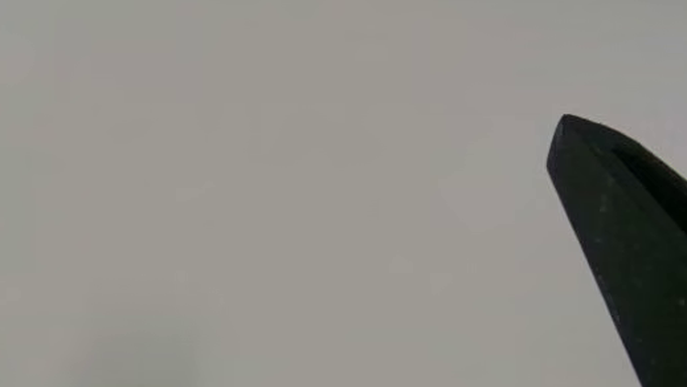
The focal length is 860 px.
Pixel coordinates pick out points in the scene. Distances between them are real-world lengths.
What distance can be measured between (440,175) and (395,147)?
22 millimetres

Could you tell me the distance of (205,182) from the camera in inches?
13.89

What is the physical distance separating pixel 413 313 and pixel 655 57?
17.7 cm

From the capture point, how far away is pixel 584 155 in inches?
4.83

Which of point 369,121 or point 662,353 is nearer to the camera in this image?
point 662,353

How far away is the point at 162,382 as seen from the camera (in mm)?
298

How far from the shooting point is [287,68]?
39.6 cm

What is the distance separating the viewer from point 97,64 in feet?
1.284

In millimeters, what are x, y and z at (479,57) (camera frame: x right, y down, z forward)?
(60, -62, 406)

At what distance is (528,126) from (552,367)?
0.111 meters

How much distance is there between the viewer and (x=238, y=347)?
0.308 m

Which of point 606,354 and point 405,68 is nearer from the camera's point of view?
point 606,354

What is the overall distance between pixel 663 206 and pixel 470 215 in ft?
0.789

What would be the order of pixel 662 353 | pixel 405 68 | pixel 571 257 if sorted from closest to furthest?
pixel 662 353 → pixel 571 257 → pixel 405 68

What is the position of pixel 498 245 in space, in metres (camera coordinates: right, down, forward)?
(0.056, 0.019, 0.343)

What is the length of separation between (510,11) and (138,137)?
18.8 centimetres

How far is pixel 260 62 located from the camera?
39.8 centimetres

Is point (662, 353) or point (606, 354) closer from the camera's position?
point (662, 353)

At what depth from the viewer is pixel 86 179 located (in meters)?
0.350

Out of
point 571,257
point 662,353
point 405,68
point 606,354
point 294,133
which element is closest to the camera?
point 662,353

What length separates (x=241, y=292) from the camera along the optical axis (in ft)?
1.057

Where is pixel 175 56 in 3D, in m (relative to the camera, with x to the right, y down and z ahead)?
(-0.080, -0.065, 0.398)

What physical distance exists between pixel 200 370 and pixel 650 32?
0.858 feet
